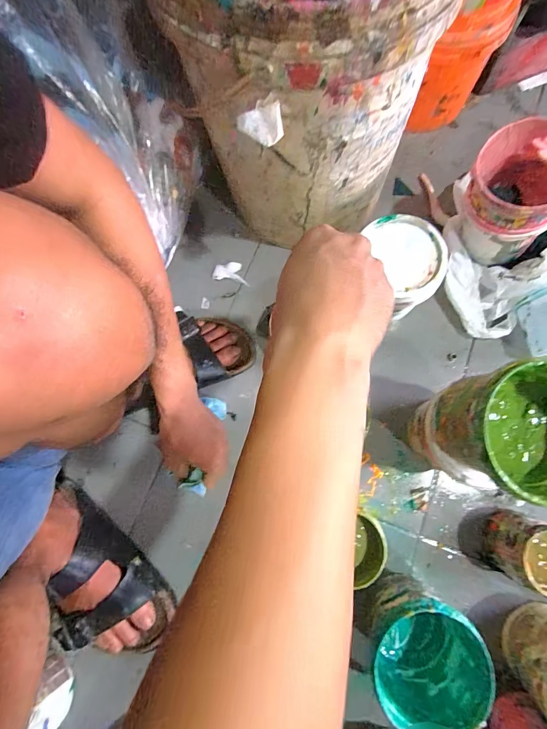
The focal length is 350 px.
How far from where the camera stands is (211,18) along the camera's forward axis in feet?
0.89

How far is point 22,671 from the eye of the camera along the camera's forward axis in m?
0.25

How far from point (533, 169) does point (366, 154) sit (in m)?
0.27

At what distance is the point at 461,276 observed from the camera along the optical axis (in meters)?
0.53

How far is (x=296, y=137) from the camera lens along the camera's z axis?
36.1 cm

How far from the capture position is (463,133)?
0.64 m

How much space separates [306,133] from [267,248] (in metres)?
0.27

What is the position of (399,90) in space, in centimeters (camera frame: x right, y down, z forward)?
(13.0, -28.2, 33.5)

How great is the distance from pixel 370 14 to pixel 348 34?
1.9 centimetres

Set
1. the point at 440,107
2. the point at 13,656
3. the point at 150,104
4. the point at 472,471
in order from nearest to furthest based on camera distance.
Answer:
1. the point at 13,656
2. the point at 472,471
3. the point at 150,104
4. the point at 440,107

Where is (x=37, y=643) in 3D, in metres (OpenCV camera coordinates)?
(-0.164, 0.194, 0.269)

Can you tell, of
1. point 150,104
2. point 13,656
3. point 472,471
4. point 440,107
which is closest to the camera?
point 13,656

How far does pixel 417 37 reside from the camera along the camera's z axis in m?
0.27

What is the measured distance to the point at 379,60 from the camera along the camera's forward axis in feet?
0.90

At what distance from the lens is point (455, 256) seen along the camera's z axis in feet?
1.74

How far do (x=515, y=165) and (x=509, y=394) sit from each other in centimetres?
35.5

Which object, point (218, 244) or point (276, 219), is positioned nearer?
point (276, 219)

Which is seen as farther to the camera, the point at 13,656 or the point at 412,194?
the point at 412,194

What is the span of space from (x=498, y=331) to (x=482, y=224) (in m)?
0.17

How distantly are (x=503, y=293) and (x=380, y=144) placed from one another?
29.4 cm

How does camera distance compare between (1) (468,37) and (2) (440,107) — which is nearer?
(1) (468,37)

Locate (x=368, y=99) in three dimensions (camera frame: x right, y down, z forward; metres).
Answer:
(0.095, -0.262, 0.324)

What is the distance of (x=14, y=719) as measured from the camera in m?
0.22
